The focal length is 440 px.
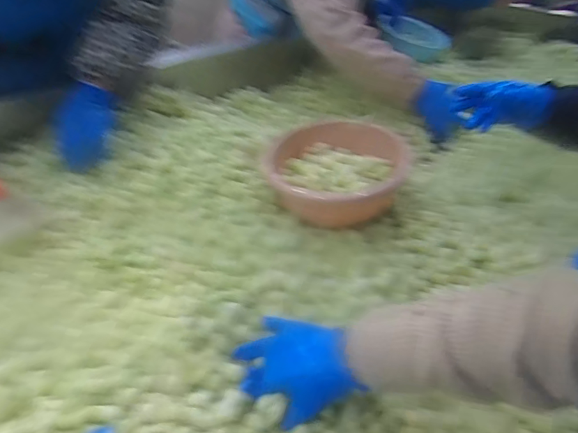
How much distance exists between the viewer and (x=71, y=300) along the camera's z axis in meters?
0.629

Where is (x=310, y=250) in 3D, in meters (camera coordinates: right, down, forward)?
(0.033, 0.052, 0.666)

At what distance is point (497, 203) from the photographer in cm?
85.9

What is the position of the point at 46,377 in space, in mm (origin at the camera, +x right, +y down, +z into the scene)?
(-273, 181, 512)

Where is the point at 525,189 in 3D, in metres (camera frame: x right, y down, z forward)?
(0.497, -0.056, 0.903)

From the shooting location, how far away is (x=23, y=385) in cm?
50.1

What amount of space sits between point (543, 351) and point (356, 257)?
0.328 metres

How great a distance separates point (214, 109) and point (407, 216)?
1.699 ft

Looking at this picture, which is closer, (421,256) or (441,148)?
(421,256)

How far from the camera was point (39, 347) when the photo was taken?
0.545 metres

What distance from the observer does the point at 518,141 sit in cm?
93.1

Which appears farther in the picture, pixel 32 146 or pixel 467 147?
pixel 467 147

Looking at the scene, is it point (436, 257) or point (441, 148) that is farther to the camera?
point (441, 148)

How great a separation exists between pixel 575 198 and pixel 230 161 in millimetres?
708

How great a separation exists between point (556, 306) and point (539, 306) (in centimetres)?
1.3

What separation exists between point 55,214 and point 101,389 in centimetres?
36.4

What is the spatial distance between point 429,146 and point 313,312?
0.633m

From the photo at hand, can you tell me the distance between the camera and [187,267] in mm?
645

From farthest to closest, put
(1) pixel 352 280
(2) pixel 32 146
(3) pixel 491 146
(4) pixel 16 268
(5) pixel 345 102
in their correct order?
(5) pixel 345 102
(3) pixel 491 146
(2) pixel 32 146
(4) pixel 16 268
(1) pixel 352 280

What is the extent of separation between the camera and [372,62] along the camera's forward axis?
0.990 meters

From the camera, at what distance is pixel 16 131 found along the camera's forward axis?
808mm

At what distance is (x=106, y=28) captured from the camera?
29.85 inches

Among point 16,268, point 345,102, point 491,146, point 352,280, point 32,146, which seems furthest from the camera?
point 345,102
